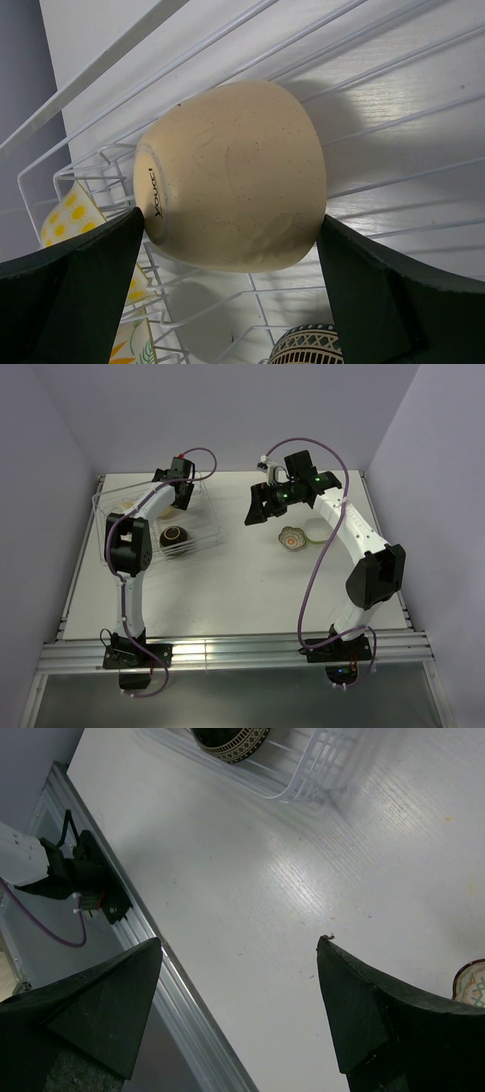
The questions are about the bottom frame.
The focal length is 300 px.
the aluminium rail seen at (x=185, y=1016) vs the small scalloped patterned bowl seen at (x=471, y=984) closer to fingers - The small scalloped patterned bowl
